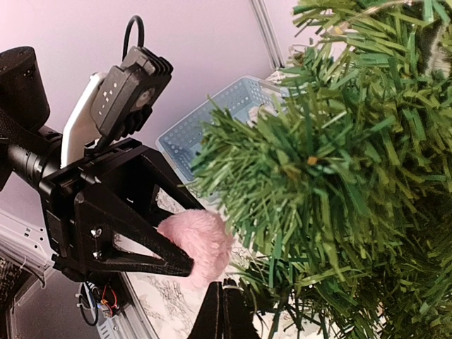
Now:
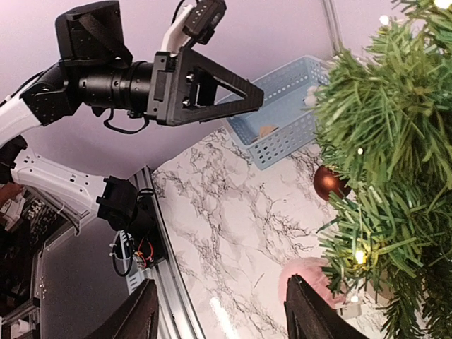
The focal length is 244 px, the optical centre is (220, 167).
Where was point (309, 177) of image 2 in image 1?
hidden
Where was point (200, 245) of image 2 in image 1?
[162, 286]
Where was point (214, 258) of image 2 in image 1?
[176, 298]
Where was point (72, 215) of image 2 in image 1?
[35, 268]
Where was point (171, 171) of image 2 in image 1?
hidden
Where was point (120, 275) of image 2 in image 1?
[90, 324]
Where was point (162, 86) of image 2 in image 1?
moved
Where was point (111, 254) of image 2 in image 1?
[78, 305]
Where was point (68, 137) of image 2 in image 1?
[18, 190]
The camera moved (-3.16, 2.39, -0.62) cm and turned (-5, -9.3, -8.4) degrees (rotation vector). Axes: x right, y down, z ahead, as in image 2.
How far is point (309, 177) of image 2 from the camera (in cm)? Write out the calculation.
Same point in image 1: hidden, so can't triangulate
Estimated depth: about 44.2 cm
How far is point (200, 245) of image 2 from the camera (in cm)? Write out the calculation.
Same point in image 1: (162, 286)
Lens distortion: too large to triangulate
Estimated depth: about 44.8 cm
